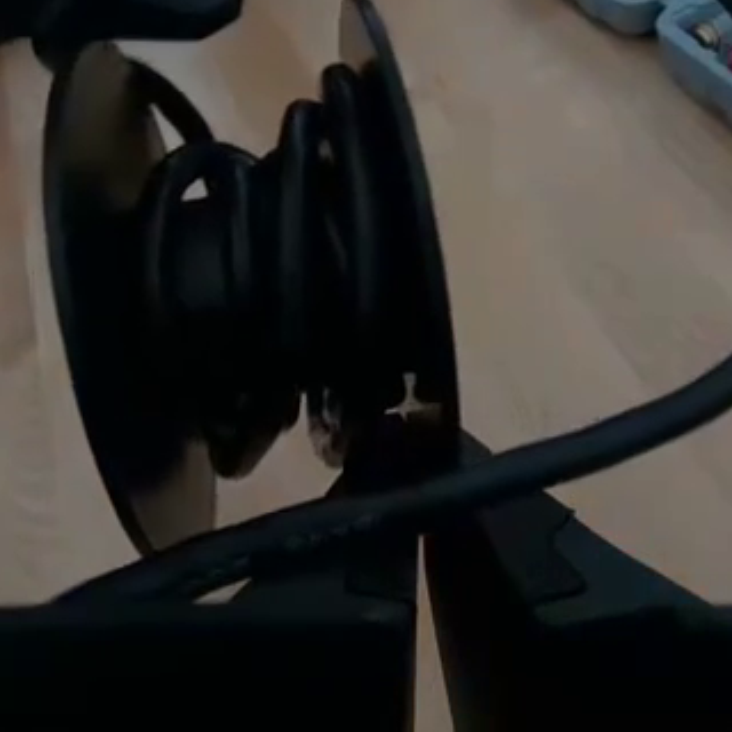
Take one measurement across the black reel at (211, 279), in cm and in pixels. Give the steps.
Actual span: about 4.8 cm
Endpoints: (57, 310), (436, 236)
Span in pixels = sqrt((436 - 57)^2 + (310 - 236)^2) = 386 px
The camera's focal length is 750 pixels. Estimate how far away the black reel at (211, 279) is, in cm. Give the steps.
Distance = focal length * actual span / span in pixels = 750 * 4.8 / 386 = 9.3 cm
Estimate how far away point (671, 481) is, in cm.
23.5
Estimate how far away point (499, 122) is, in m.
0.344
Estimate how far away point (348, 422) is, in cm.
10.4
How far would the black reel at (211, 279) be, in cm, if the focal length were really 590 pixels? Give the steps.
Distance = focal length * actual span / span in pixels = 590 * 4.8 / 386 = 7.3 cm
